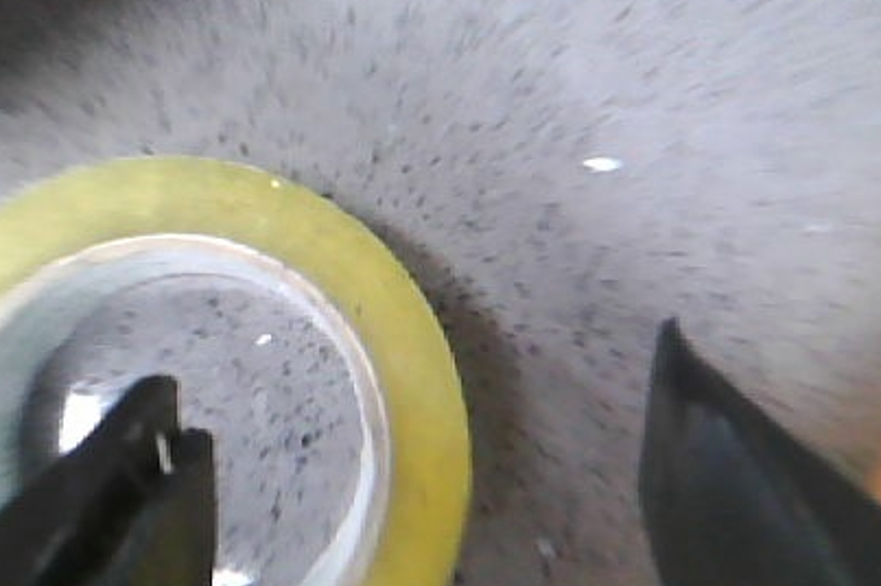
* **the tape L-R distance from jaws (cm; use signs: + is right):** -6.4
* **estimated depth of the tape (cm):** 20.6
